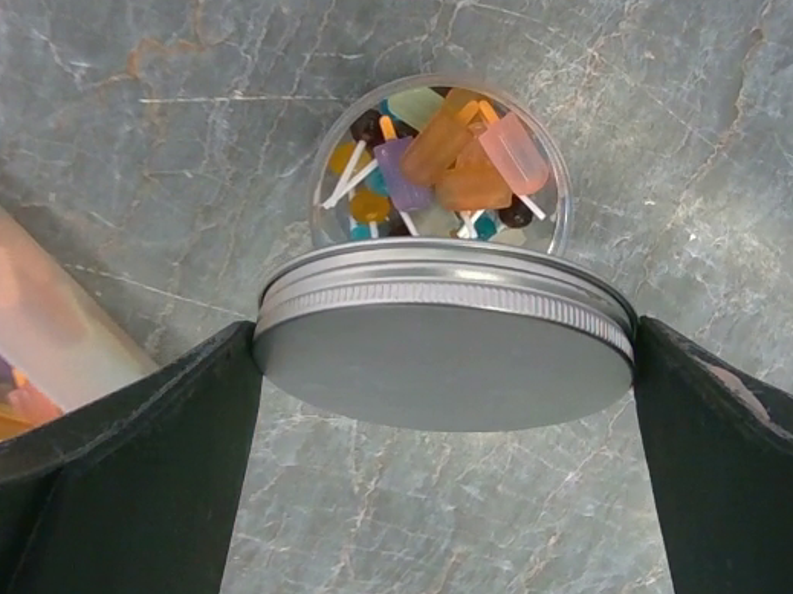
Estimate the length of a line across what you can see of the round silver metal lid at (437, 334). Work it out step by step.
Physical size ≈ 7.0 cm
Edge pixels: (256, 324), (632, 345)
Size in pixels = √((632 - 256)² + (345 - 324)²) = 377 px
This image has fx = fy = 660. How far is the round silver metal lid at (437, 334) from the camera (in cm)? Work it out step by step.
Depth = focal length × physical size / size in pixels = 660 × 7.0 / 377 = 12.3 cm
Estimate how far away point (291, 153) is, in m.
0.253
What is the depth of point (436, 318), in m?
0.110
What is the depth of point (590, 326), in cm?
11.3
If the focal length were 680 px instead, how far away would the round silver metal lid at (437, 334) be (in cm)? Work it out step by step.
Depth = focal length × physical size / size in pixels = 680 × 7.0 / 377 = 12.6 cm
